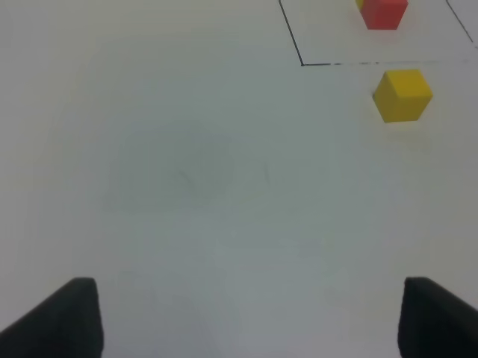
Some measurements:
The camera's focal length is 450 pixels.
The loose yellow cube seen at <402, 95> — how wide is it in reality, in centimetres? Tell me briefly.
6.2 cm or so.
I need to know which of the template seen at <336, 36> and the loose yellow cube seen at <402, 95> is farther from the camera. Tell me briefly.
The template is deeper.
